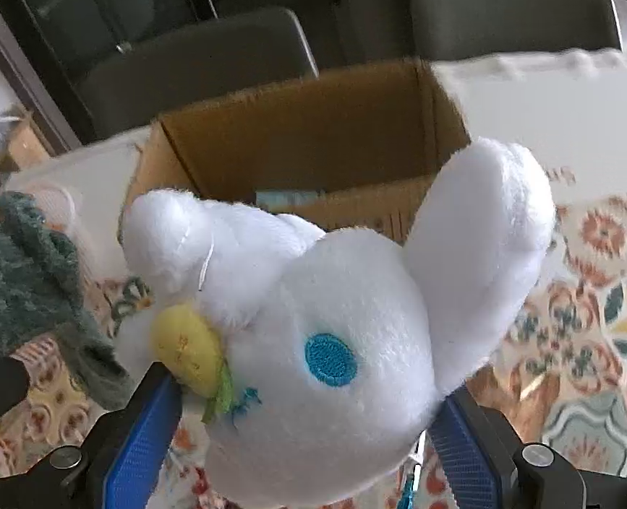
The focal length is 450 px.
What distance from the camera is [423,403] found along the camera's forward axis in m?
0.10

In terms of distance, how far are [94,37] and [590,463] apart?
5.867 ft

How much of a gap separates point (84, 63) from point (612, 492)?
6.087 feet

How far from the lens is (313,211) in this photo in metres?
0.25

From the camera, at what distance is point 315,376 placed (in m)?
0.09

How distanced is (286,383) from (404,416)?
0.03 meters

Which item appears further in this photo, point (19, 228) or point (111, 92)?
point (111, 92)

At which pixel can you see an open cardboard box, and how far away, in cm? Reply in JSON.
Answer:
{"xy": [307, 144], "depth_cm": 38.5}

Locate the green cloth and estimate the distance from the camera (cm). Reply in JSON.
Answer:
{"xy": [3, 296], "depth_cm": 13.1}

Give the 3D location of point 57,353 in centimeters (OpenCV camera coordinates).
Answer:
(-27.9, 10.9, 42.1)

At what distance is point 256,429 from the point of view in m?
0.10

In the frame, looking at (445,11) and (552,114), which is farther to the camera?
(445,11)

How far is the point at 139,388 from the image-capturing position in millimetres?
98

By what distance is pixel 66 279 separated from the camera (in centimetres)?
13.8

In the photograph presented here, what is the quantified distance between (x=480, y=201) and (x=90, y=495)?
96mm

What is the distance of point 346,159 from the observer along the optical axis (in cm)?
39.7

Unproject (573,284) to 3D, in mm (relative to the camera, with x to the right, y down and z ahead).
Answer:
(227, 26, 342)

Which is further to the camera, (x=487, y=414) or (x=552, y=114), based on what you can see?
(x=552, y=114)

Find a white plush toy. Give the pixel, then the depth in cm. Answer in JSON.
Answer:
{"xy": [336, 332], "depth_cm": 9.2}

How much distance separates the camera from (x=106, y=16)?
131.2 centimetres
